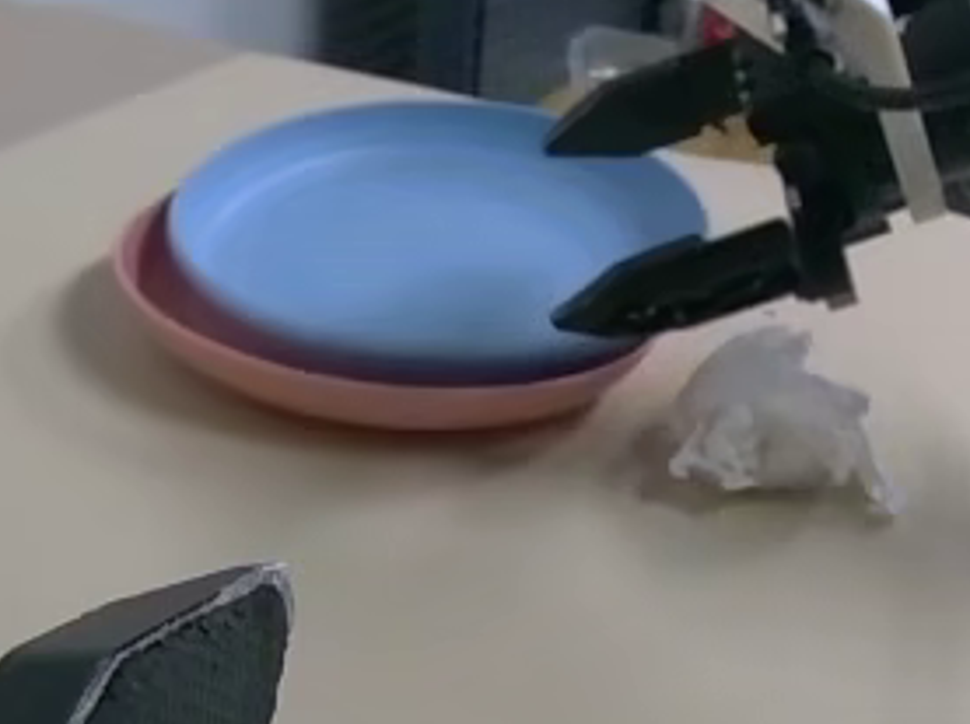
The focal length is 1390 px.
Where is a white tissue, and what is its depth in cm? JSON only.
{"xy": [761, 424], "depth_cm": 42.8}
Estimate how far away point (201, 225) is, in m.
0.477
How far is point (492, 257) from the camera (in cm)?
51.3
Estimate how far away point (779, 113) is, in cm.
38.9
